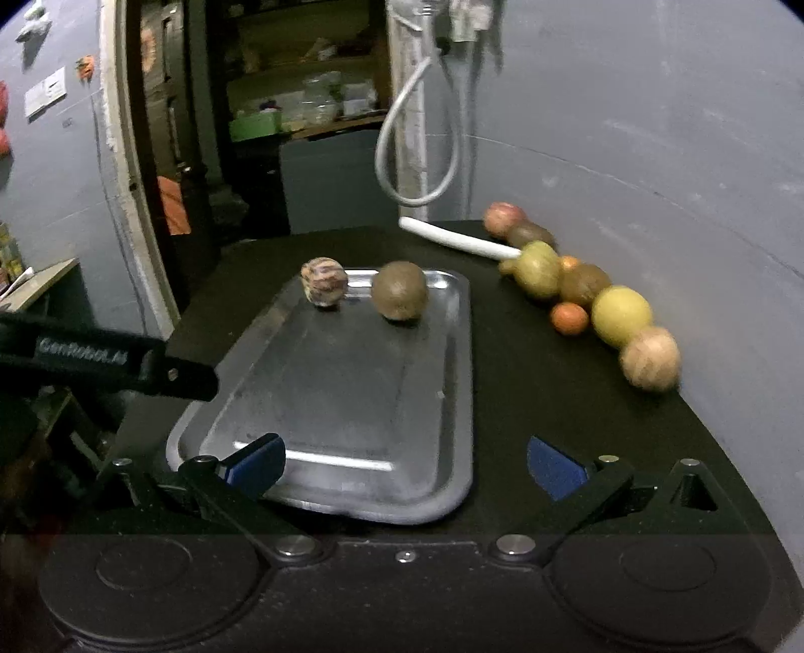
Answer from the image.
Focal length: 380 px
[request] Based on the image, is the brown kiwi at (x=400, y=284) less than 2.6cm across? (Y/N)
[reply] N
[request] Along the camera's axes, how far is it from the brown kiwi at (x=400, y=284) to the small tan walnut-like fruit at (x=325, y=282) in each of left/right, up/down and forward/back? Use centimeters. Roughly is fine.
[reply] Left: 8cm; up: 1cm; forward: 2cm
